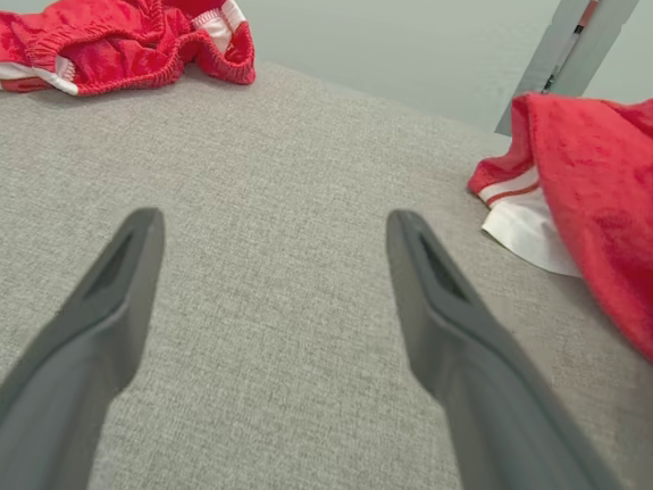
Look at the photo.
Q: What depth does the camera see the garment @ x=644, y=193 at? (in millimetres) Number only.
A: 284
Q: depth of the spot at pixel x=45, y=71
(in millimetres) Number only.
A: 294
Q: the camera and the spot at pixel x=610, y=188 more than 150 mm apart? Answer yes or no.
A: Yes.
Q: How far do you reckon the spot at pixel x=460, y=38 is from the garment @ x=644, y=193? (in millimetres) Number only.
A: 473
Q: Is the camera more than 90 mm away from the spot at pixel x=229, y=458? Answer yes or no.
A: Yes.
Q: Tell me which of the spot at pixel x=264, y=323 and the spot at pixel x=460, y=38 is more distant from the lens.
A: spot at pixel x=460, y=38
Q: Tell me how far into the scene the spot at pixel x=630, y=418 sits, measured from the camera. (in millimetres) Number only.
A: 250
